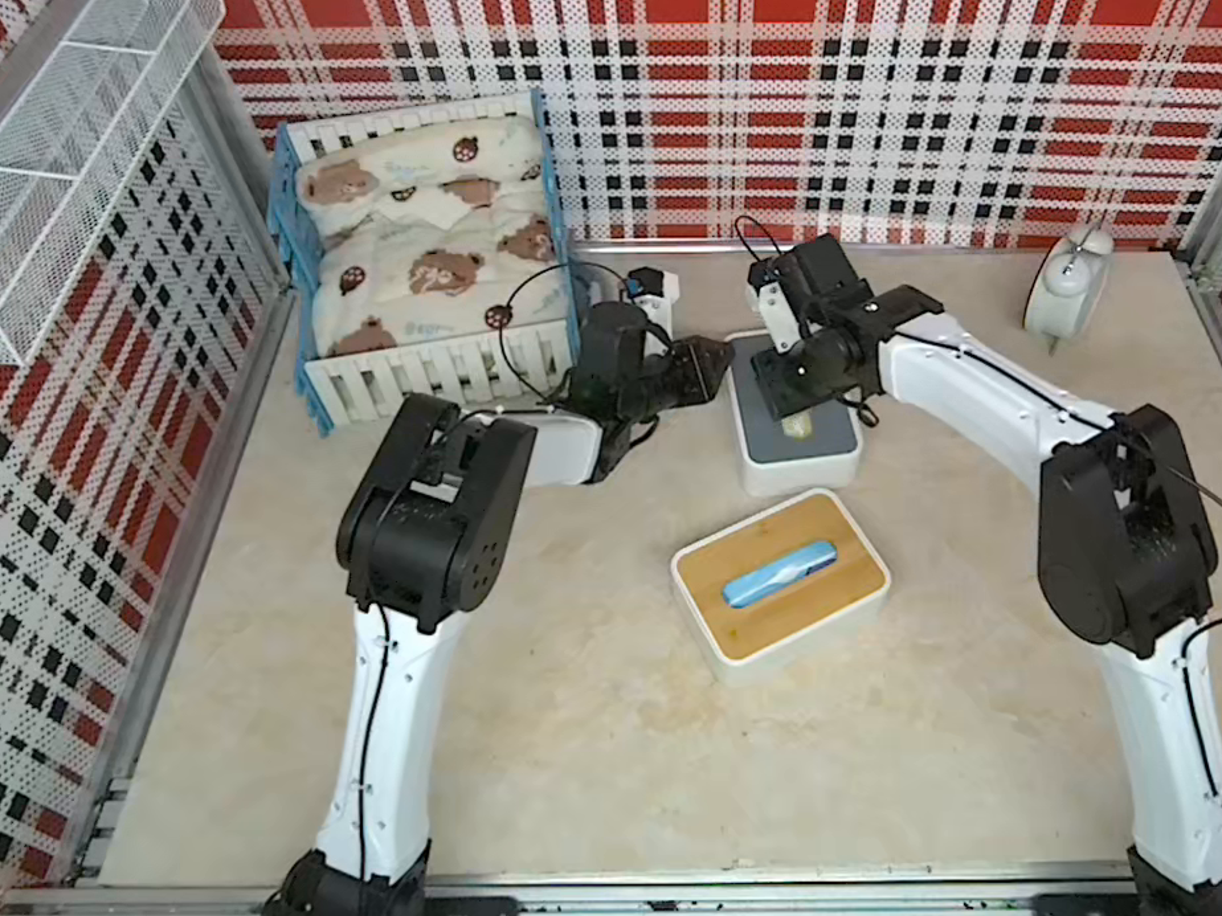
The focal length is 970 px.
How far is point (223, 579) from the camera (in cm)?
96.6
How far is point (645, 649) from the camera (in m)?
0.914
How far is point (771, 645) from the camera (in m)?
0.844
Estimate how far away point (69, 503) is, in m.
0.868
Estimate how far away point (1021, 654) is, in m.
0.911
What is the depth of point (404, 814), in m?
0.655
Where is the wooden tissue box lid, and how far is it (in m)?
(752, 584), 0.898 m
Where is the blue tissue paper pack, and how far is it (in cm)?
(753, 585), 89.8 cm
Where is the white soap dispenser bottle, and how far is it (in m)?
(1069, 285), 1.052 m
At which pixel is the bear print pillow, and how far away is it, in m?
(444, 230), 1.145 m
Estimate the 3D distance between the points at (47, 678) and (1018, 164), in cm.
113.7
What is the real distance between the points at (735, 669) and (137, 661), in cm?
59.2
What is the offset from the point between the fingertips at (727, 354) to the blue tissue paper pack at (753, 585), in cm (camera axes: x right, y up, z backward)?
2.0, -21.3, 16.4
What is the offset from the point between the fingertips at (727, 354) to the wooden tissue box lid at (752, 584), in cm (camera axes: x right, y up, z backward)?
1.9, -21.2, 16.3
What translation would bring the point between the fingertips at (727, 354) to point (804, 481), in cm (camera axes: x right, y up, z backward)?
7.7, -13.0, 6.4
